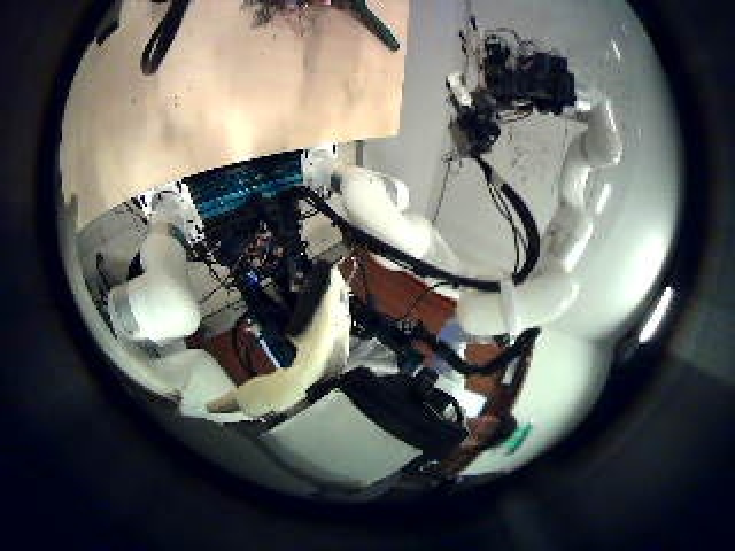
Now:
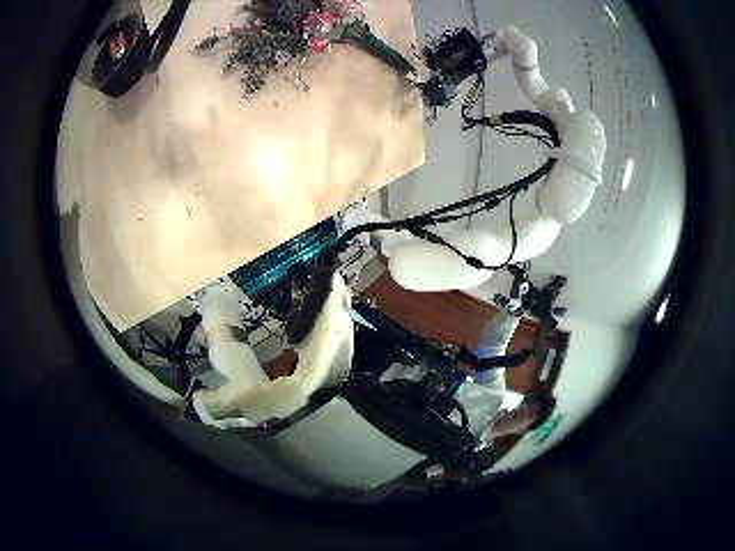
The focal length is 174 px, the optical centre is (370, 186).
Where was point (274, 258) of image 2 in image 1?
[235, 182]
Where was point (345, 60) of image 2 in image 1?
[340, 22]
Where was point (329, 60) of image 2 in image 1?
[326, 18]
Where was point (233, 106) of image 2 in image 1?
[242, 29]
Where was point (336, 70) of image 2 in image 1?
[330, 26]
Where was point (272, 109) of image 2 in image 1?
[271, 39]
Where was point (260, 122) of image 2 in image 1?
[258, 47]
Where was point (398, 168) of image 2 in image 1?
[371, 130]
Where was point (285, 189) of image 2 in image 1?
[263, 107]
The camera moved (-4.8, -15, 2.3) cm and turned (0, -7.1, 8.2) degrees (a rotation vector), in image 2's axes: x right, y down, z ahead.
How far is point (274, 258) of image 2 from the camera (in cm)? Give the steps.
Match in image 1: (235, 182)
Lens distortion: too large to triangulate
Depth ≈ 39.6 cm
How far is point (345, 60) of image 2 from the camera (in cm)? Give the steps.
Match in image 1: (340, 22)
Lens distortion: too large to triangulate
Depth ≈ 35.7 cm
